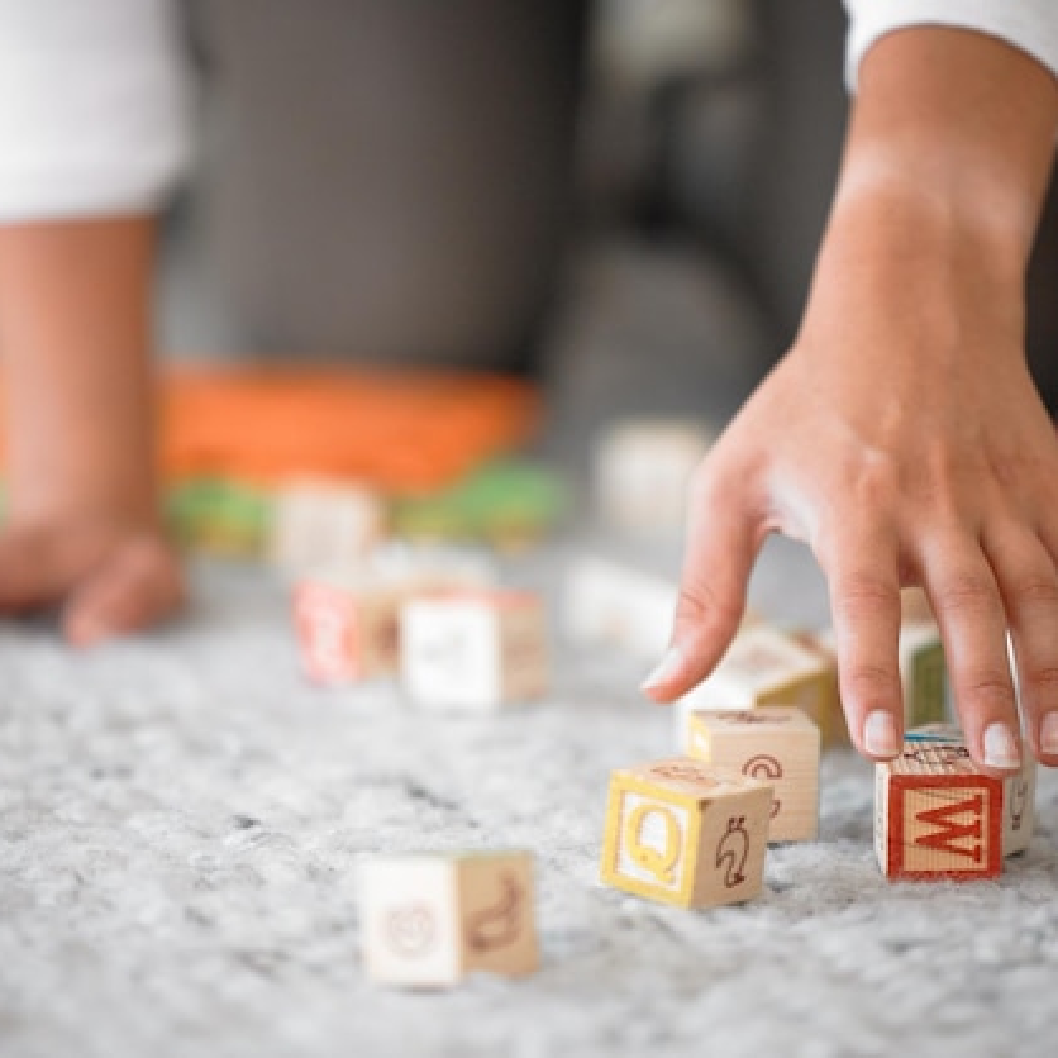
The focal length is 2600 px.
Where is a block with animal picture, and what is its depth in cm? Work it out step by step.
Location: (446, 917)
Edges: (360, 922), (535, 912)
Size in the image = √((535 − 360)² + (922 − 912)²) = 175 px
Physical size ≈ 4.2 cm
Depth = focal length × physical size / size in the image = 2600 × 4.2 / 175 = 62.4 cm
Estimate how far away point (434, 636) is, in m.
0.841
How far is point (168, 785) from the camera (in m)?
0.752
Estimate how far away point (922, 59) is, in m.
0.754
